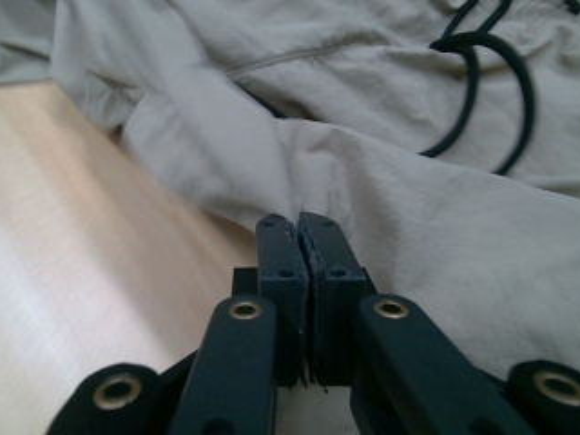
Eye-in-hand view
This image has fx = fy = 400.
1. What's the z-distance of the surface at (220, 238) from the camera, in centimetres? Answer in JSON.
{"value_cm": 18.6}
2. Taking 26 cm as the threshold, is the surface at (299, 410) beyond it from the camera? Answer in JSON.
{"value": false}
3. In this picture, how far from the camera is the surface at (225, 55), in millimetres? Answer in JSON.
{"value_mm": 214}
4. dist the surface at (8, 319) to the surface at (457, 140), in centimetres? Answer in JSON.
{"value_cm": 24.5}
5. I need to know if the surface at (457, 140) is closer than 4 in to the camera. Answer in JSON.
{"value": false}
